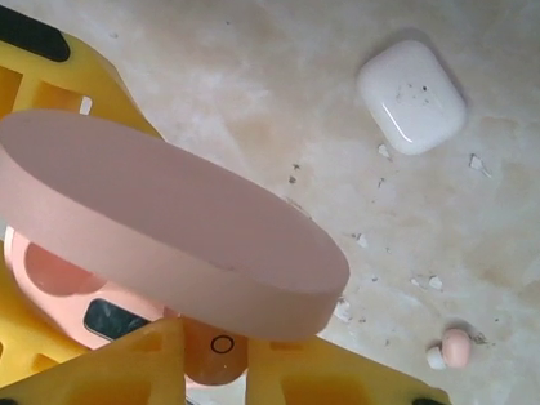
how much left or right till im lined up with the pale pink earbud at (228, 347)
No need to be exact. right: 2 mm
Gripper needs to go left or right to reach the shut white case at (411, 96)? right
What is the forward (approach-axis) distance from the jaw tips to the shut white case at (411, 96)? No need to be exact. 189 mm
